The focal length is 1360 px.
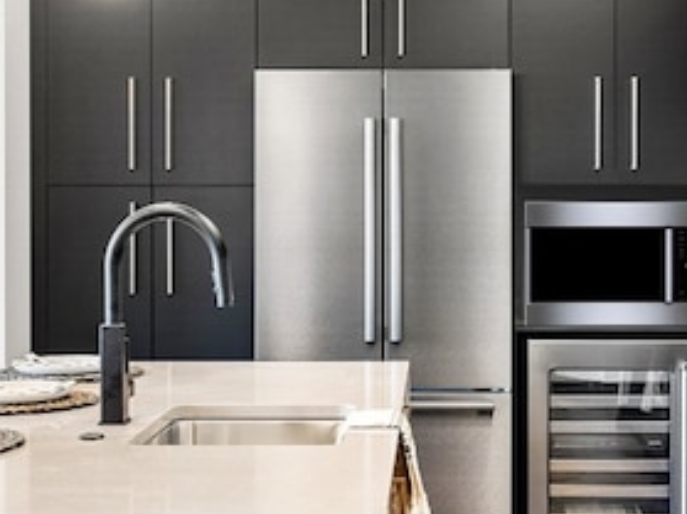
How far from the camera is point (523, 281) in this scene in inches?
186

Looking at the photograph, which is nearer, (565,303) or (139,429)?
(139,429)

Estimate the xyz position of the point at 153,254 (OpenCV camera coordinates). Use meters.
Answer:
(-0.66, -0.01, 4.76)

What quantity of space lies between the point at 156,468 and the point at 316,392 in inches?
37.8

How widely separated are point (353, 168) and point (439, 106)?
36 centimetres

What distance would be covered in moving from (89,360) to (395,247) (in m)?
1.38

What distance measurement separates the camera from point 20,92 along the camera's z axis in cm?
469

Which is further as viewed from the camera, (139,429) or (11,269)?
(11,269)

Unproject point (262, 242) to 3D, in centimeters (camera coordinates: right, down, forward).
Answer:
(-27, -5, 464)

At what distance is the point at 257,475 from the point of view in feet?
6.94

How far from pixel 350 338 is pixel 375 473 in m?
2.48

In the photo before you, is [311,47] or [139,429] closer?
[139,429]

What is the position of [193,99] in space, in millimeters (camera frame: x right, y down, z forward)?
(-523, -552, 4762)

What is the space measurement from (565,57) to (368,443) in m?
2.58

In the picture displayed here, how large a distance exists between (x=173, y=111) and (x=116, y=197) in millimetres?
359

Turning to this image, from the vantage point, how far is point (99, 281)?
4.76 metres

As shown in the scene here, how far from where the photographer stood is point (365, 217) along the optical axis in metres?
4.59

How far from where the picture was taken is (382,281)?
4.61 metres

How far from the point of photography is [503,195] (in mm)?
4576

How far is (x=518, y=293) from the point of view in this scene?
15.5 feet

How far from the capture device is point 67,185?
479cm
